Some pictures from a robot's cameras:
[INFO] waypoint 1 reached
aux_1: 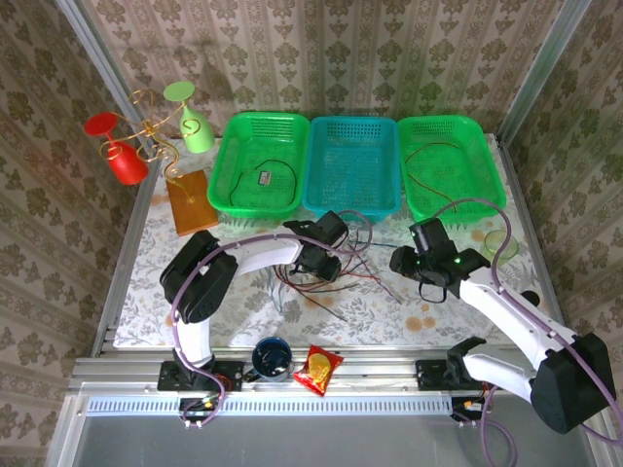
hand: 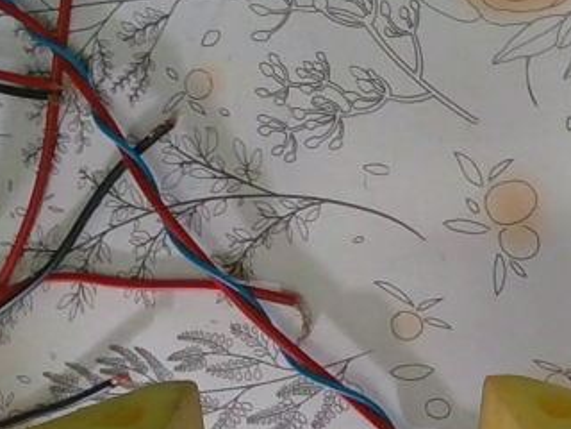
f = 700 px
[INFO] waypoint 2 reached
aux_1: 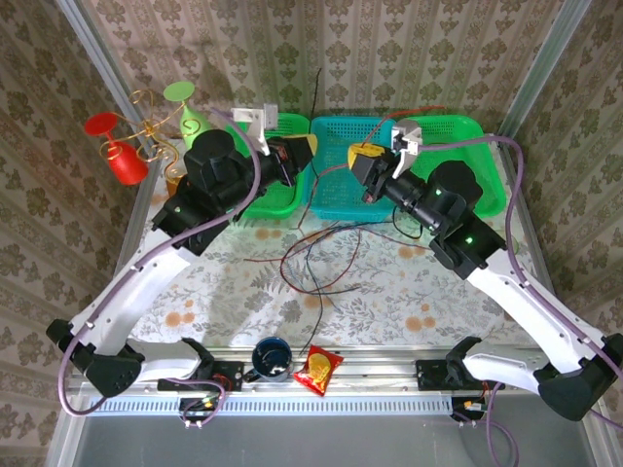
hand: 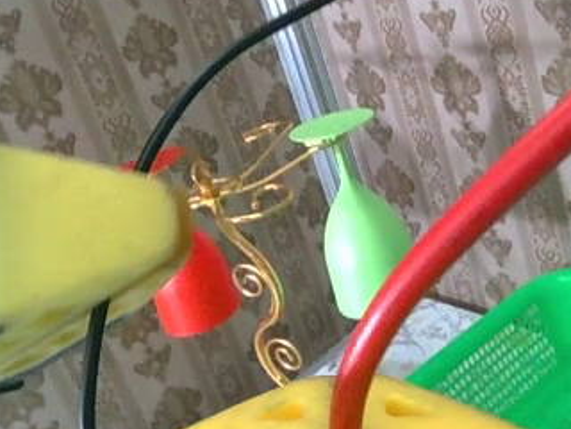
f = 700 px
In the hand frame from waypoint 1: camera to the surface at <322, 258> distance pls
approx. 193 mm
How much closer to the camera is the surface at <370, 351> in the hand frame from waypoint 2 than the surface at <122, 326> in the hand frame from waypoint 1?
154 mm
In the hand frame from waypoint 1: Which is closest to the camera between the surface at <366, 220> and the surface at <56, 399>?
the surface at <366, 220>
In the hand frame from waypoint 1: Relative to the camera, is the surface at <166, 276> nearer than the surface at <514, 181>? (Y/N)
N
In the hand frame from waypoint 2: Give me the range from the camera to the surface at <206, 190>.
approx. 593 mm
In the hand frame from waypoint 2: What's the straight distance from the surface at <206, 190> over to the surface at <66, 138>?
approx. 220 mm
